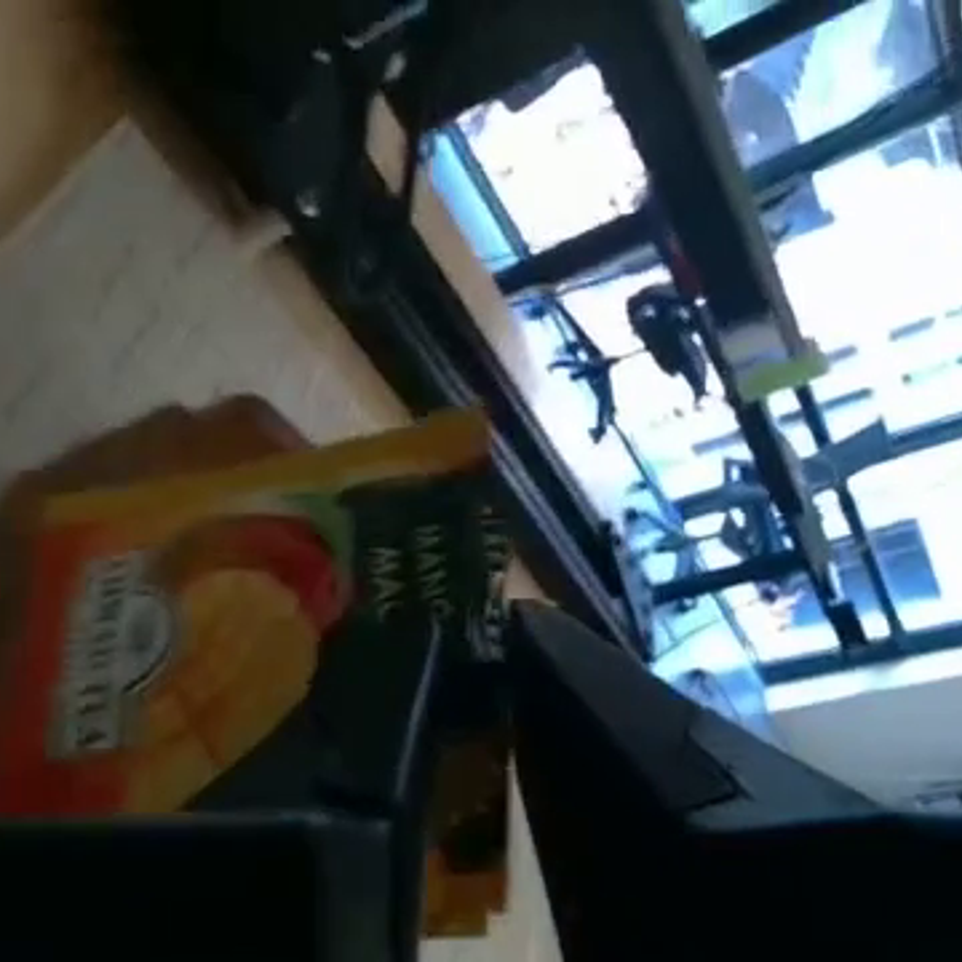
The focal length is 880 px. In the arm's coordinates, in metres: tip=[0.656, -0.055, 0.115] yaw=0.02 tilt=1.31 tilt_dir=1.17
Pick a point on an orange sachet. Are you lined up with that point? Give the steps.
Orange sachet: pixel (209, 629)
Going straight down, the gripper lands at: (482, 632)
Offset right in the picture ≈ -0.010 m
Offset up in the picture ≈ 0.007 m
Picture right, in the arm's axes = (cos(yaw), sin(yaw)) = (cos(0.02), sin(0.02)) = (1.000, 0.020)
Picture up, in the arm's axes = (-sin(yaw), cos(yaw)) = (-0.020, 1.000)
Move = offset right × picture right + offset up × picture up = -0.010 × (1.000, 0.020) + 0.007 × (-0.020, 1.000) = (-0.010, 0.007) m
New position = tip + move = (0.656, -0.055) + (-0.010, 0.007) = (0.646, -0.048) m
Length of the move = √((-0.010)² + 0.007²) = 0.012 m
Lined up (within 0.02 m)? 0.012 < 0.02, so yes
